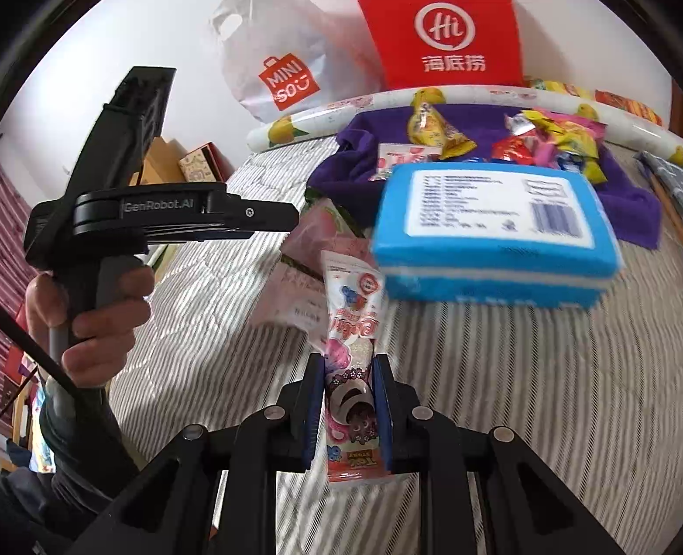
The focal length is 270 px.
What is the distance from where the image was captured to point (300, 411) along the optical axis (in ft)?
0.257

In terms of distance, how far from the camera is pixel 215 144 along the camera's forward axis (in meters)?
0.693

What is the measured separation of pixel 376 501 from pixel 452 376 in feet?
0.291

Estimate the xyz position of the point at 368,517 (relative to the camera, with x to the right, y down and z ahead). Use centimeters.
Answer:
(1.4, 13.7, 10.8)

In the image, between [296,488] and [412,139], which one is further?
[412,139]

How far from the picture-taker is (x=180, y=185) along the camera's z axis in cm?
10.0

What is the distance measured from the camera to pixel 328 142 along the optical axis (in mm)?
400

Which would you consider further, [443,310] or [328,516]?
[443,310]

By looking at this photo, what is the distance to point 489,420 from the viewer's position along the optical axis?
4.75 inches

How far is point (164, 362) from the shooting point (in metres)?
0.229

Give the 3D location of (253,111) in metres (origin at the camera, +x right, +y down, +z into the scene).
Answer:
(-0.171, -0.322, 0.429)

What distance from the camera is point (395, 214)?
6.23 inches

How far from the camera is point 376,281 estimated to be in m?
0.130

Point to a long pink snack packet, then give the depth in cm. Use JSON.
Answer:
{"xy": [352, 346], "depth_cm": 11.1}

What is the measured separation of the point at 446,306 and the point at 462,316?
14 millimetres

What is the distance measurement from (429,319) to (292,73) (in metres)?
0.434

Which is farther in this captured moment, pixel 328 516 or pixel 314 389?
pixel 328 516

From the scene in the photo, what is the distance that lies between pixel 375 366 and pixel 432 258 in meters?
0.071
